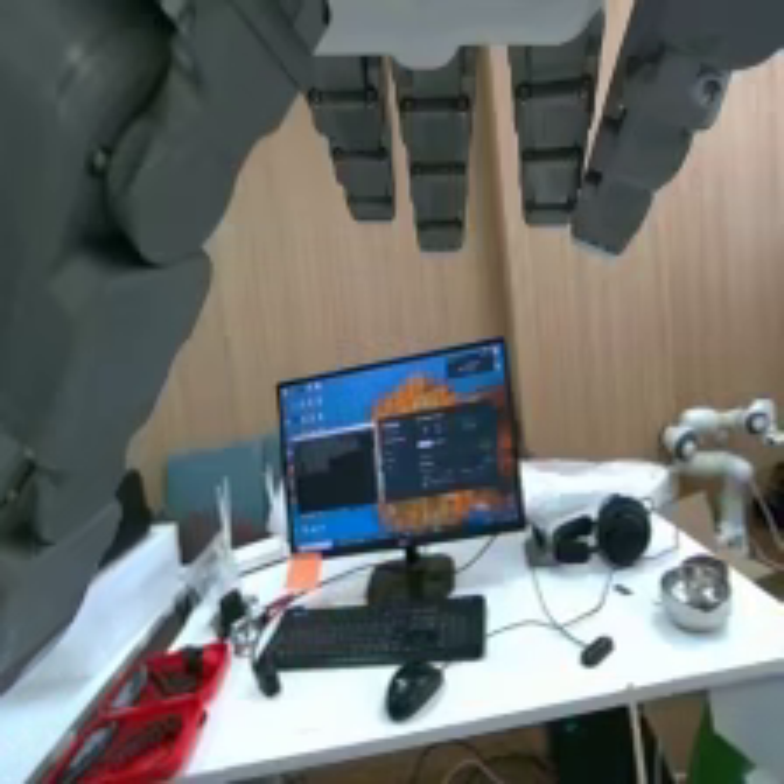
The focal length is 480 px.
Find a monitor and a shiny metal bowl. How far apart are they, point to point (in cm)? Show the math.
Monitor: pixel (407, 453), depth ≈ 110.1 cm
Shiny metal bowl: pixel (694, 593), depth ≈ 81.7 cm
Difference across the image ≈ 51.1 cm
Depth difference = 110.1 − 81.7 = 28.4 cm
Total distance = √(difference across the image² + depth difference²) = √(51.1² + 28.4²) = 58.5 cm
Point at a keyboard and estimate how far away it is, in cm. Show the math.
Location: (446, 631)
Edges: (274, 640), (483, 627)
Span in the image = √((483 − 274)² + (640 − 627)²) = 209 px
True span ≈ 43.0 cm
Distance = focal length × true span ÷ span in the image = 480 × 43.0 ÷ 209 = 98.8 cm
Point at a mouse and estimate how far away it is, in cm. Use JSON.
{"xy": [414, 684], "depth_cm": 76.8}
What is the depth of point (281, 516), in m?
1.602
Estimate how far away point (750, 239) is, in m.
2.608
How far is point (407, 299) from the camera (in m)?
2.785
